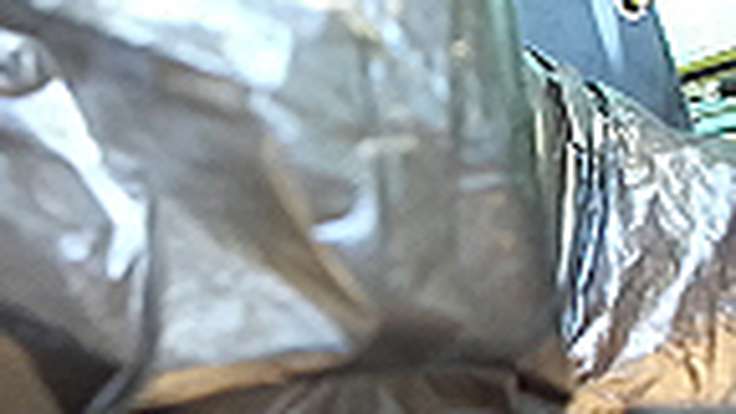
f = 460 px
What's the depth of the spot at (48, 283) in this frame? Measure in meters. approximately 0.084 meters
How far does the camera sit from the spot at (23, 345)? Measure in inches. approximately 3.4 inches
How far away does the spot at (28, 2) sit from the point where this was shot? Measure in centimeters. approximately 8.0 centimeters
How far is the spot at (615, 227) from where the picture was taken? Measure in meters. approximately 0.129 meters
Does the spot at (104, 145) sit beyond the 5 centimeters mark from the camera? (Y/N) Y
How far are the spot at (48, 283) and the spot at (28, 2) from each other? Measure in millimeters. approximately 49 millimeters
